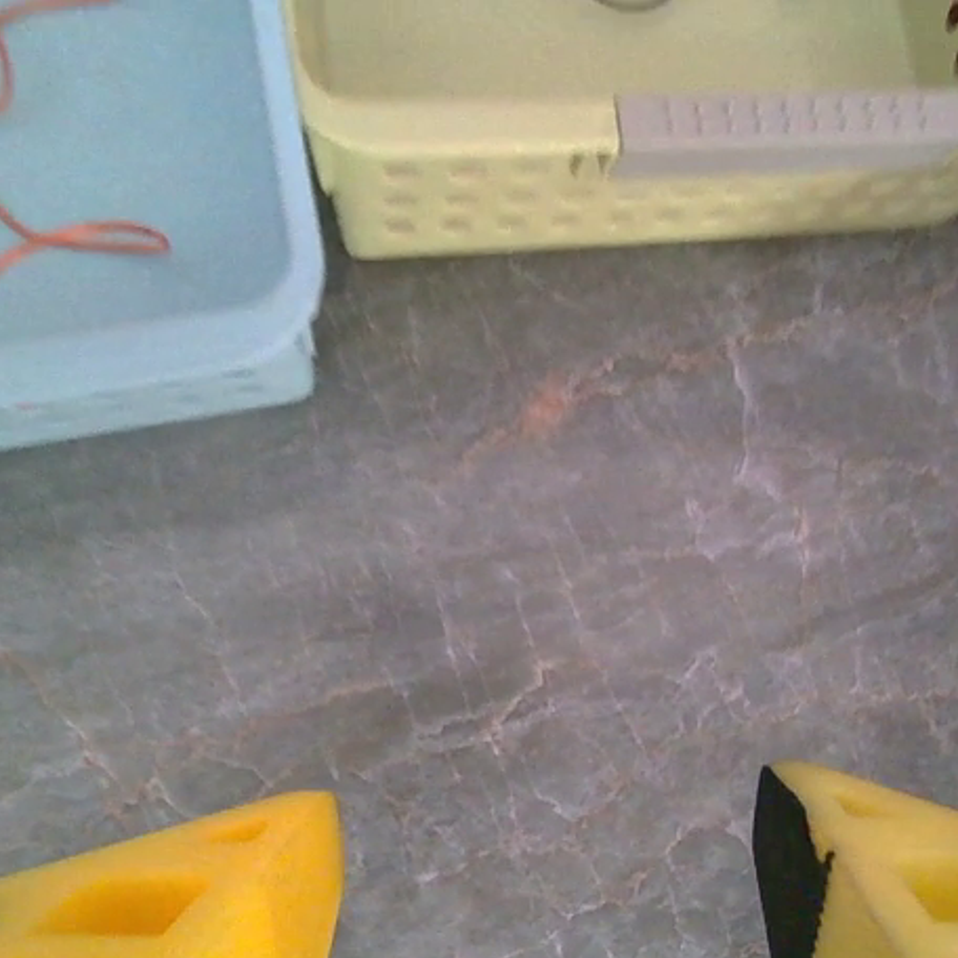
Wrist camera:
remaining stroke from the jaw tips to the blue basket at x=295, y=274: 8 cm.
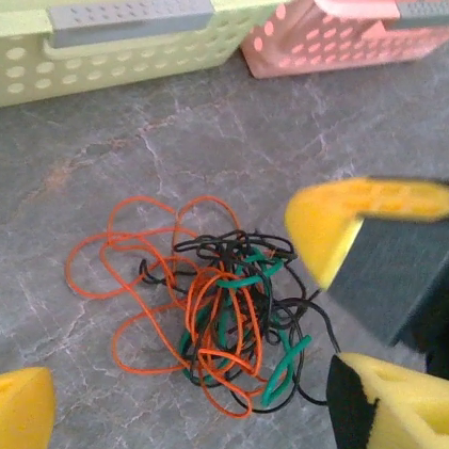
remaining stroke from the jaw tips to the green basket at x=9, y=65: 14 cm.
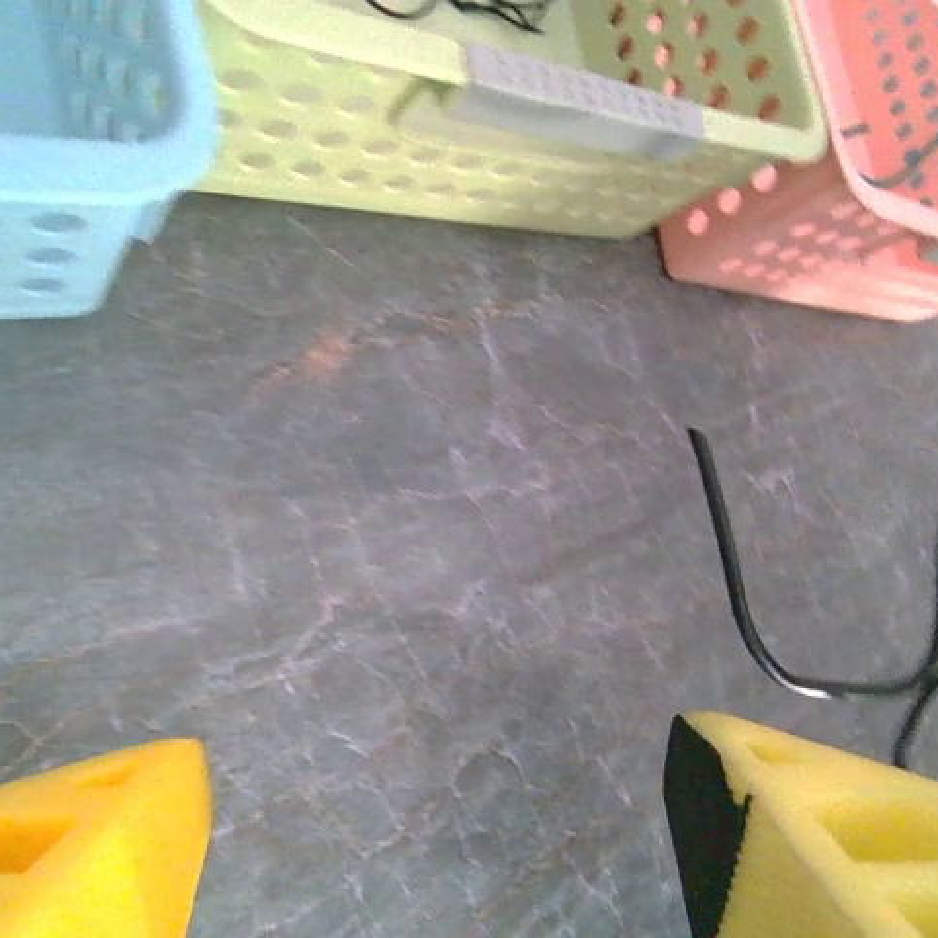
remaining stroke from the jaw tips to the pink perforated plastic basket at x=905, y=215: 20 cm.
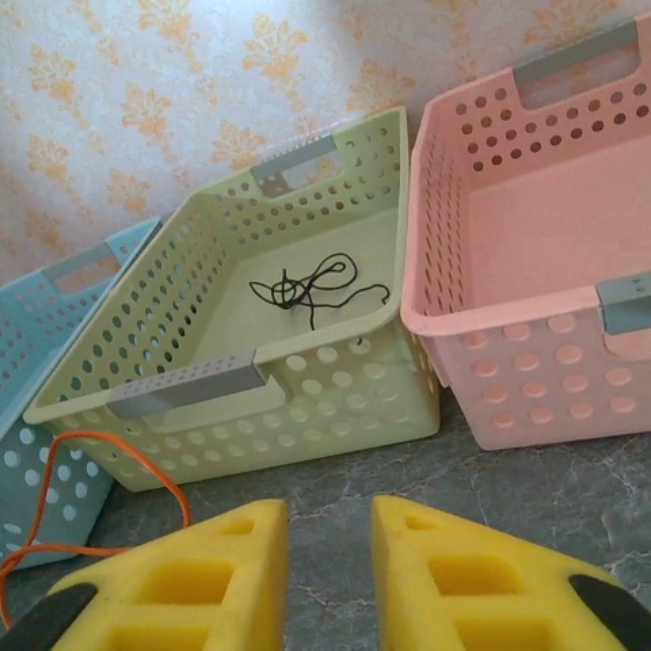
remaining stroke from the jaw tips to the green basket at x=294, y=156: 41 cm.
